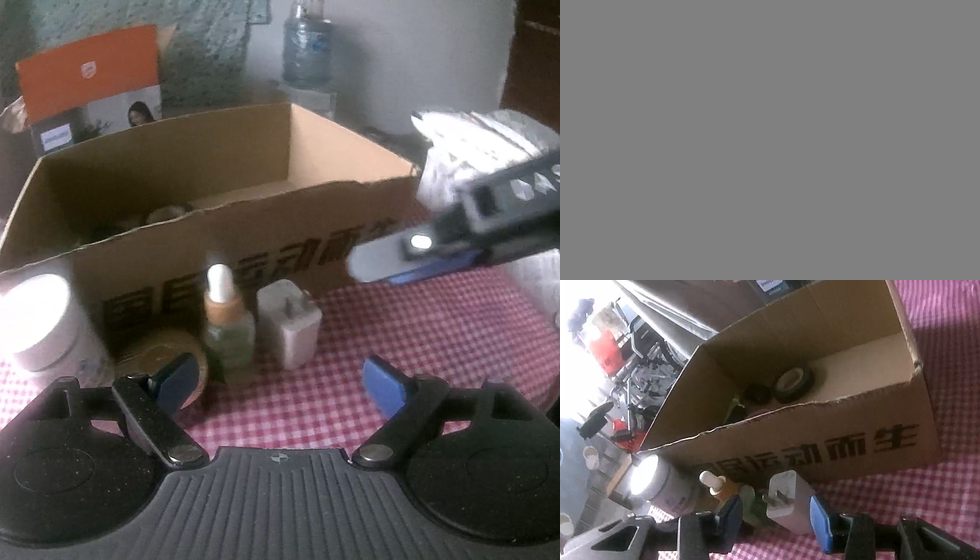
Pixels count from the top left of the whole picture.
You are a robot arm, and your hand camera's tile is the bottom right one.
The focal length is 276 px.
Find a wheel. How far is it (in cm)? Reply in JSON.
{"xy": [793, 385], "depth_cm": 34.6}
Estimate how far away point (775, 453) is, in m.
0.22
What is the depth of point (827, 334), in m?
0.34
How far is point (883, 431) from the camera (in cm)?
17.1
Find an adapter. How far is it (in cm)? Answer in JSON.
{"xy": [790, 505], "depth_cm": 20.4}
